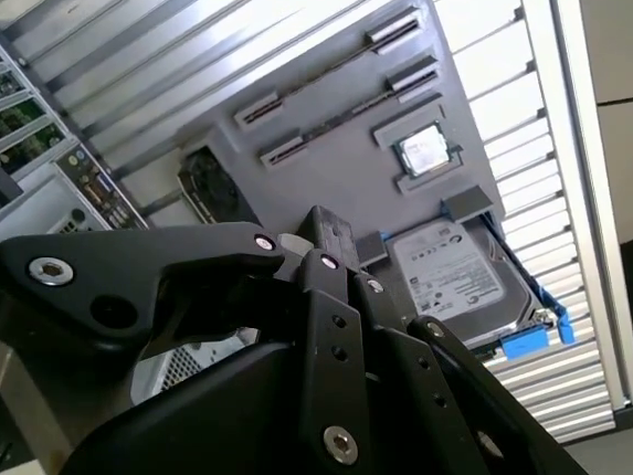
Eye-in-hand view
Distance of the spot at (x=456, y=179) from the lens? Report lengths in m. 0.37
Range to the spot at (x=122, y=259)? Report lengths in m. 0.08
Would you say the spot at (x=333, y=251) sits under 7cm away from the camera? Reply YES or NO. NO
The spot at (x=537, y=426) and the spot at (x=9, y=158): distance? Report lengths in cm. 31
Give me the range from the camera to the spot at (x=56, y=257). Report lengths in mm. 70
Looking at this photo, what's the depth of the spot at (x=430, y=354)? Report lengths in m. 0.10
